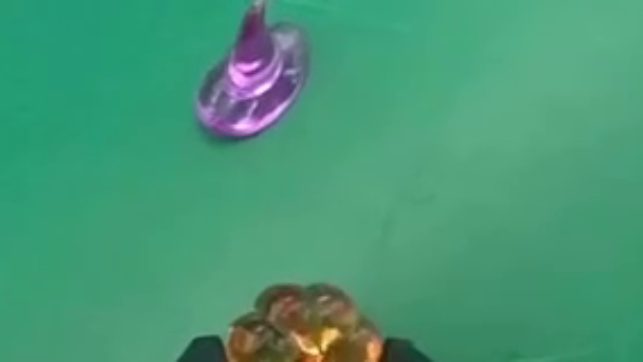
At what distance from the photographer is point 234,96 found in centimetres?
12.1

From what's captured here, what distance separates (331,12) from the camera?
0.128 meters

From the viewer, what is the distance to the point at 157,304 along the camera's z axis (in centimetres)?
10.6

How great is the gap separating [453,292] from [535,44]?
0.045 metres

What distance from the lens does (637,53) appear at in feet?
0.421

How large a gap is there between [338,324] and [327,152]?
0.098ft

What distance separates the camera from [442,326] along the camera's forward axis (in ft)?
0.349

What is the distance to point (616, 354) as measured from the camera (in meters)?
0.107

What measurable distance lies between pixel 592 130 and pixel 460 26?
2.7cm

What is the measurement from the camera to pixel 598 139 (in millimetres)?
121

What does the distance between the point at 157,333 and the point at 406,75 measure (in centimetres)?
5.7

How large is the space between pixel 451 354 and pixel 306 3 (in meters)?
0.063

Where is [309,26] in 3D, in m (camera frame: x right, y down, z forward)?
(-0.003, -0.026, 0.127)

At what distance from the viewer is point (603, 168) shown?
0.389ft

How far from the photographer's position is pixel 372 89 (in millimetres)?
122

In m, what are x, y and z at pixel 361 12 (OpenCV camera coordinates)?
(0.006, -0.028, 0.128)

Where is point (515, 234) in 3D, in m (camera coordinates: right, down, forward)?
(0.028, 0.008, 0.113)
